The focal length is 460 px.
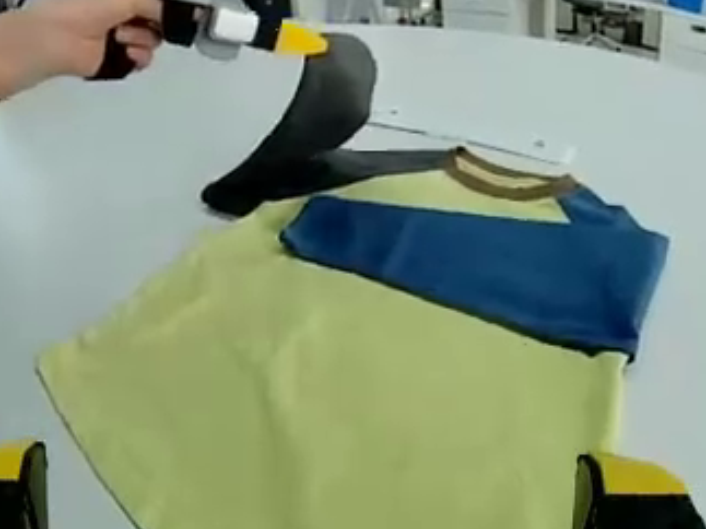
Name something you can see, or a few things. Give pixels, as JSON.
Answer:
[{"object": "dark sleeve", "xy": [315, 127]}]

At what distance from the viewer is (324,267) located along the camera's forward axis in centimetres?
34.9

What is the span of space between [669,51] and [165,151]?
214.1 centimetres

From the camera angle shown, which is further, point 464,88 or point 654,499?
point 464,88

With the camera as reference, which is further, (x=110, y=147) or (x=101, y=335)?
(x=110, y=147)

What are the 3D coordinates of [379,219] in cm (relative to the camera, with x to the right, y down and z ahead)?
(2.2, -3.7, 38.3)

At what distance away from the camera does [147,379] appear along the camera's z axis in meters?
0.276

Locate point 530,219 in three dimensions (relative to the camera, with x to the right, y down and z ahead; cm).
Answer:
(15.0, -3.6, 36.8)

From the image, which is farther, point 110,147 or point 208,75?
point 208,75

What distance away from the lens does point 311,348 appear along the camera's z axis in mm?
288

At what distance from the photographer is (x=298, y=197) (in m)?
0.428

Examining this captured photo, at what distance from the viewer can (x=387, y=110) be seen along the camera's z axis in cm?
60.0

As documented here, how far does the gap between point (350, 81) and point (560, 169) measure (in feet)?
0.800

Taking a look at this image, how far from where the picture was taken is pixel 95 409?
0.842 ft

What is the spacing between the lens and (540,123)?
530 mm

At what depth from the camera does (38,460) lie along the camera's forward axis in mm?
85

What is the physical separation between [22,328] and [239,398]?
0.224 m

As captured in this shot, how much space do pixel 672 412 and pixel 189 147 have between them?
60.3cm
